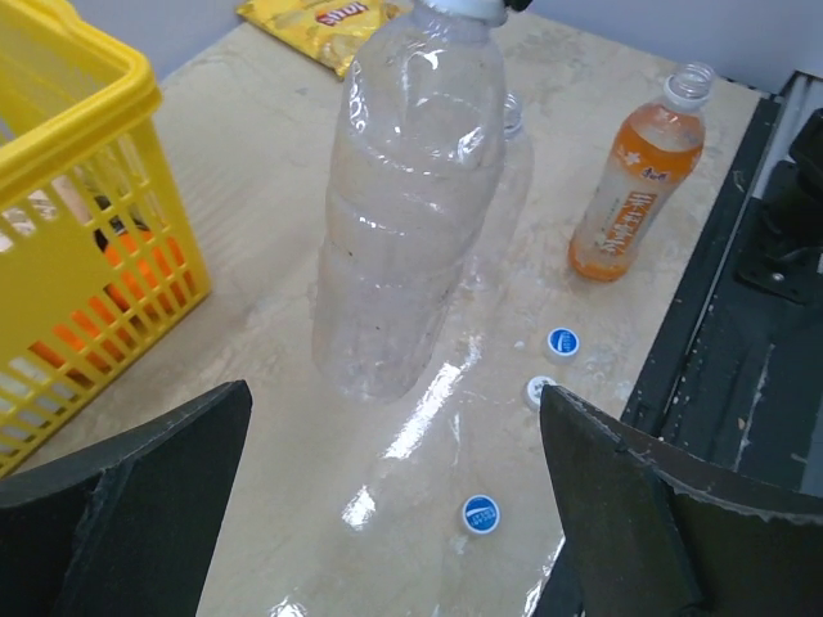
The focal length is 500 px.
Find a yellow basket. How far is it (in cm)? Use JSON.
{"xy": [76, 257], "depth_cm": 34.0}
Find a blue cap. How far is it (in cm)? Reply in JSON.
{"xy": [481, 513], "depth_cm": 38.7}
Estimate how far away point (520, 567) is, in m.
0.382
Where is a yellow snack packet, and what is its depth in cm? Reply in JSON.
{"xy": [328, 25], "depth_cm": 69.4}
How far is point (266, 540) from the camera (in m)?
0.389
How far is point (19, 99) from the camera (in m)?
0.471
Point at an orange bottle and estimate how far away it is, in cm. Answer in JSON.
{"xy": [637, 192], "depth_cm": 39.8}
